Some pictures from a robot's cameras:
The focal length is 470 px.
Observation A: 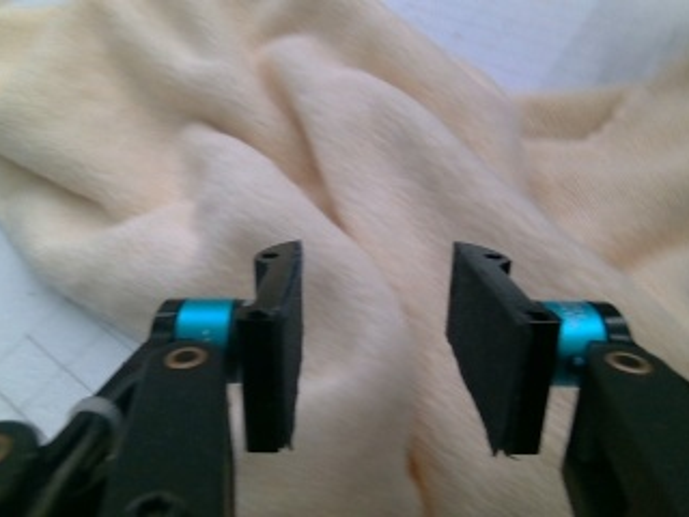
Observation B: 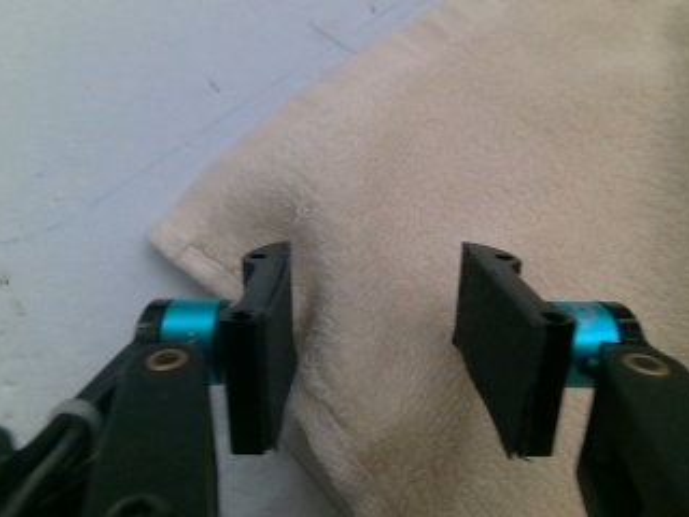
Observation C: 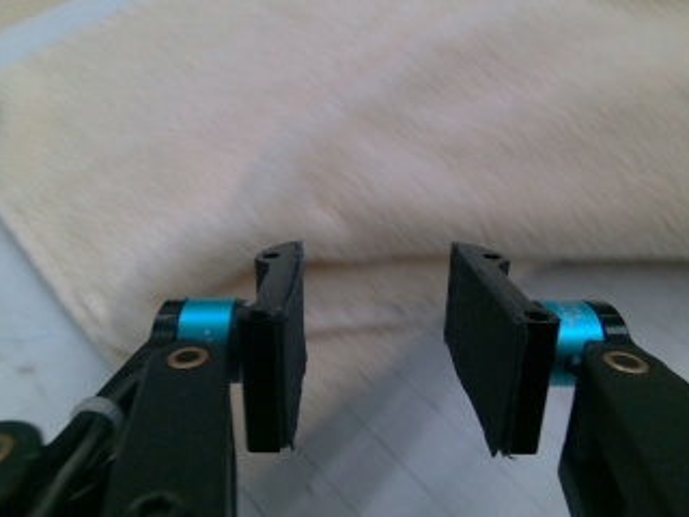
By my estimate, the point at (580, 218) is 6.4 inches from the camera.
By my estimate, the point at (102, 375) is 6.1 inches from the camera.
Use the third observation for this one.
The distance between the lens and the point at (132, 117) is 8.8 inches.
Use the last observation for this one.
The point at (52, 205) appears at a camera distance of 7.7 inches.
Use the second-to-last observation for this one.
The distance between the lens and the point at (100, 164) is 5.4 inches.
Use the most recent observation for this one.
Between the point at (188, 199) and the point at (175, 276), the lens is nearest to the point at (175, 276).
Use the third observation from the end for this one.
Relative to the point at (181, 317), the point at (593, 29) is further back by 9.3 inches.
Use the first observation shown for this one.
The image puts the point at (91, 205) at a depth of 8.7 inches.
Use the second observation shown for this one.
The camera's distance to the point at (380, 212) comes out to 5.1 inches.
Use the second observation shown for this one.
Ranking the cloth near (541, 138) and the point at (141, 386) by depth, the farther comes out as the cloth near (541, 138).
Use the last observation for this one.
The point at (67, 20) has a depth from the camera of 10.7 inches.
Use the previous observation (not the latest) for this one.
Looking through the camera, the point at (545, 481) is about 3.7 inches away.
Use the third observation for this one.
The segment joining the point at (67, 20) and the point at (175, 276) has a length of 8.6 inches.
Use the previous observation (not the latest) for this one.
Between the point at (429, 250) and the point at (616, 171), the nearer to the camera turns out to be the point at (429, 250).
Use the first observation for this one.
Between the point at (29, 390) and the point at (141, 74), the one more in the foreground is the point at (29, 390).
